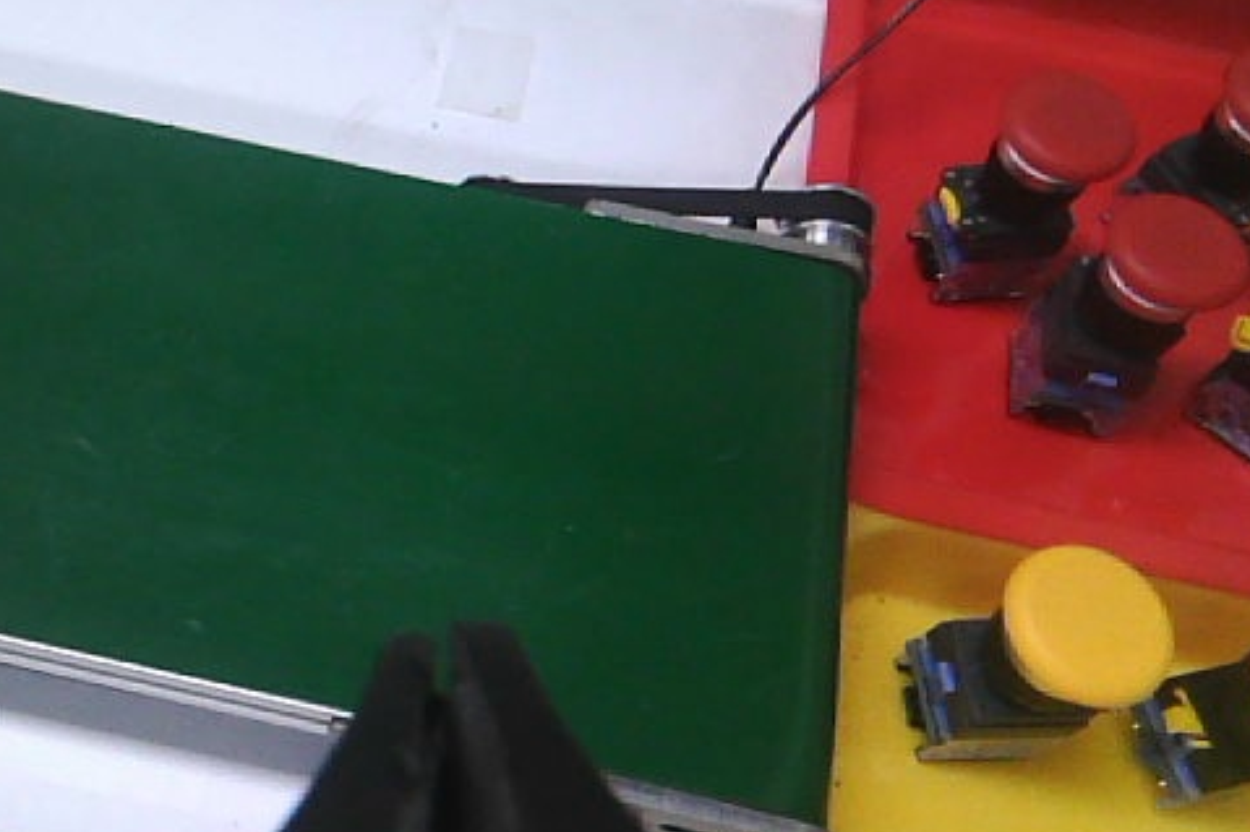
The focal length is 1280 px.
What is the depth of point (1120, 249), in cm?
34.7
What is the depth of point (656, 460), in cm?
31.9
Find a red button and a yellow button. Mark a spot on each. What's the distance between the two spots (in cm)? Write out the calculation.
Red button: pixel (1068, 126), depth ≈ 36.4 cm
Yellow button: pixel (1086, 627), depth ≈ 29.4 cm
Gap across the image ≈ 13.1 cm
Depth gap = 36.4 − 29.4 = 7.0 cm
Straight-line distance = √(gap across the image² + depth gap²) = √(13.1² + 7.0²) = 14.9 cm
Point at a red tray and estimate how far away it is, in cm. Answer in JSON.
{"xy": [1139, 9], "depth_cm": 47.2}
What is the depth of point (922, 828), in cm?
34.5
